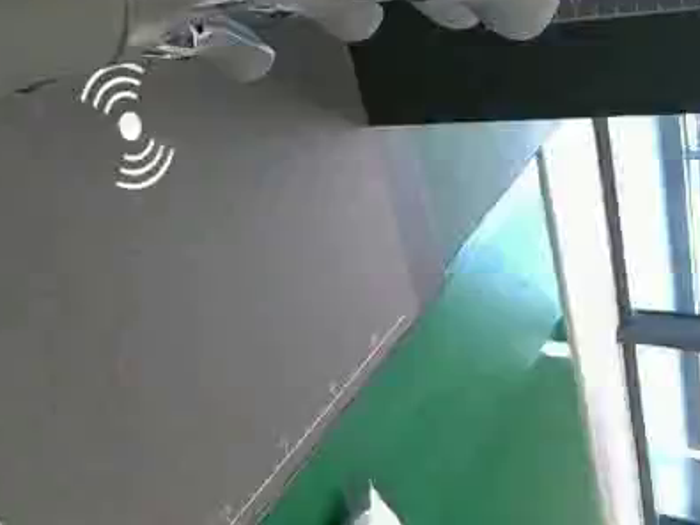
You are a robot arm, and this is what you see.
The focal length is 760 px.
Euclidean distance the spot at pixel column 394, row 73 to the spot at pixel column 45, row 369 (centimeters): 24.7
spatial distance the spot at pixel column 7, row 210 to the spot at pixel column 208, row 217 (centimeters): 10.1
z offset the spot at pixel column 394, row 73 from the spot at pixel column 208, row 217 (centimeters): 7.0
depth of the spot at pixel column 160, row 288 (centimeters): 33.7
